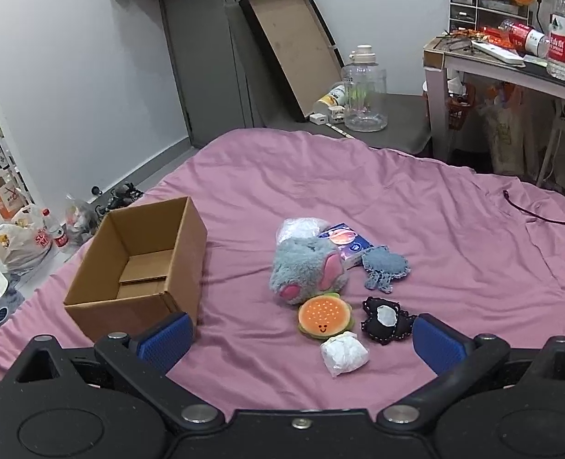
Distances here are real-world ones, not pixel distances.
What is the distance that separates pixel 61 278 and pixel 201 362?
0.356 metres

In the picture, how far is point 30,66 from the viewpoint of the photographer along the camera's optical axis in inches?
39.95

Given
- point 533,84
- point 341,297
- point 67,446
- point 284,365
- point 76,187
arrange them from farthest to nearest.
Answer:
point 76,187, point 533,84, point 341,297, point 284,365, point 67,446

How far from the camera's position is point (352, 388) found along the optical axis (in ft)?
1.071

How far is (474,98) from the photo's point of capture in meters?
0.784

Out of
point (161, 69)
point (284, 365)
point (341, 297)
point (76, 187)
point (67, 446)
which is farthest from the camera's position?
point (161, 69)

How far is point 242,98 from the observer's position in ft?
4.994

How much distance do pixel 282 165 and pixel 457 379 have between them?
0.662 meters

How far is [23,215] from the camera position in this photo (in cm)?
130.6

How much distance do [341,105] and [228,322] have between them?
0.777 metres

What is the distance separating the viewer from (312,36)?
1040 millimetres

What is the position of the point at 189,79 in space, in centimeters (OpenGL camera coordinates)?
(-49.3, 78.3, -163.9)

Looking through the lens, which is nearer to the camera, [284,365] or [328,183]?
[284,365]

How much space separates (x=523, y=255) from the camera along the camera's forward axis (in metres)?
0.424

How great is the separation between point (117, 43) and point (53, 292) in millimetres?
1327

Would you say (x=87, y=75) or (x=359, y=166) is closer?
(x=359, y=166)

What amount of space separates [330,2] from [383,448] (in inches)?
50.47

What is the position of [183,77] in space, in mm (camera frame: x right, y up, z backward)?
(-532, 805, -1649)

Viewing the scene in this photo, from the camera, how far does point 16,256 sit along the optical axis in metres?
1.195

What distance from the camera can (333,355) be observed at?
0.339 meters

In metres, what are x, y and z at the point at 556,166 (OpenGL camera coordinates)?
(0.835, 0.196, -0.796)

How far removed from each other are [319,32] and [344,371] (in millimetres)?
1114

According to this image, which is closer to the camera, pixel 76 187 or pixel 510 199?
pixel 510 199
